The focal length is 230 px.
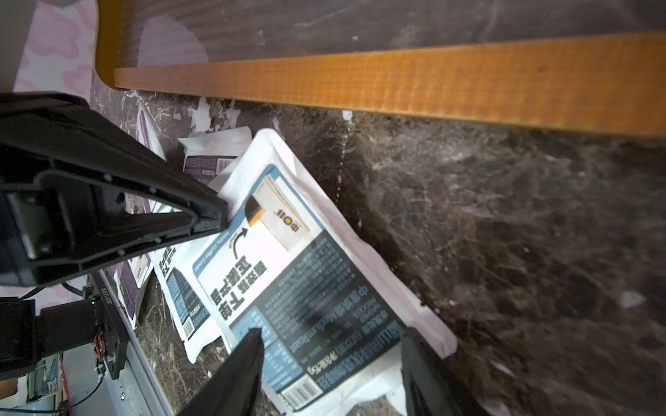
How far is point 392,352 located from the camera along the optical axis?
9.7 centimetres

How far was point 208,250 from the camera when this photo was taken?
5.28 inches

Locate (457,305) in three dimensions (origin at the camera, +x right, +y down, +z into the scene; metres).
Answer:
(0.051, 0.037, 0.094)

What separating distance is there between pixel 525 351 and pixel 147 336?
366 mm

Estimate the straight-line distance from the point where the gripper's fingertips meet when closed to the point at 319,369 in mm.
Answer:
25

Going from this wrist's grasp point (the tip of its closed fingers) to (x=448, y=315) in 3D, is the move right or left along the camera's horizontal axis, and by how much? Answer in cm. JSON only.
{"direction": "right", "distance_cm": 4.8}

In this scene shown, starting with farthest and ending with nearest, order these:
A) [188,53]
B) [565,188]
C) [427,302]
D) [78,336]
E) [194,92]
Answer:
[78,336] → [188,53] → [194,92] → [427,302] → [565,188]

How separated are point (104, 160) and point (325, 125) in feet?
0.326

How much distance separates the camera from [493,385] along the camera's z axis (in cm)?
8.7

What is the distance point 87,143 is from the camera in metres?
0.090

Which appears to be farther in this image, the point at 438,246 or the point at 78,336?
the point at 78,336

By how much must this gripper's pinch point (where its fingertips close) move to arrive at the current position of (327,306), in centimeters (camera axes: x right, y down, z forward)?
(-0.2, -0.9, 1.0)

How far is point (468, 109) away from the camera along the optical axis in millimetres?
73

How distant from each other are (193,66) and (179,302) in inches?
7.07

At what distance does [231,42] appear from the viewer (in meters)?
0.186

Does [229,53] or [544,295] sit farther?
[229,53]

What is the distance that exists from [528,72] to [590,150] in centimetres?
3.4

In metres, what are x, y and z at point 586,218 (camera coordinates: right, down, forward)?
(0.081, 0.003, 0.074)

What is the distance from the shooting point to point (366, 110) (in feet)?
0.307

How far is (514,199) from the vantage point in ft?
0.277

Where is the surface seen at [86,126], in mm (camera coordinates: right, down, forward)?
(-100, -32, 96)

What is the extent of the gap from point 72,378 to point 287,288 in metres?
0.753

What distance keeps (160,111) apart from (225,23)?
137 mm

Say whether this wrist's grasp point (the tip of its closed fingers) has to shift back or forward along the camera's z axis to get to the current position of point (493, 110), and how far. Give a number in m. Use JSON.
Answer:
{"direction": "back", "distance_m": 0.026}

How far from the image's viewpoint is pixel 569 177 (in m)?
0.076

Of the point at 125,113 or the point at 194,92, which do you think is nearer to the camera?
the point at 194,92

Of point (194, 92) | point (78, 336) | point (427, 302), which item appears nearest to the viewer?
point (427, 302)
